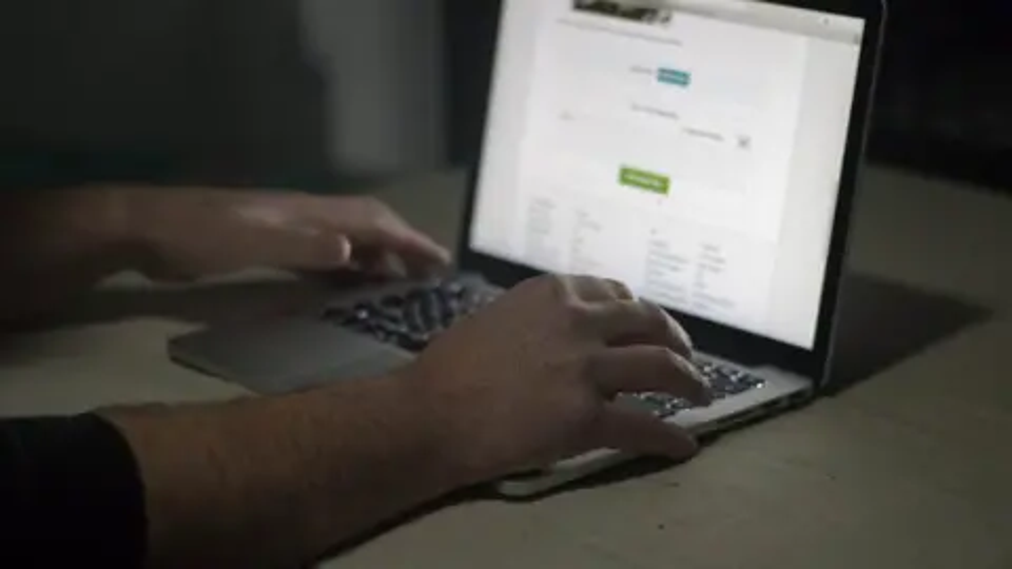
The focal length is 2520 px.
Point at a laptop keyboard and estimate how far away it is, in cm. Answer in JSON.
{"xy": [462, 302], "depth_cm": 138.8}
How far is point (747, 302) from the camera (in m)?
1.31
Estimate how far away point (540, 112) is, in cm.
140.7
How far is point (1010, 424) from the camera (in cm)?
127.9
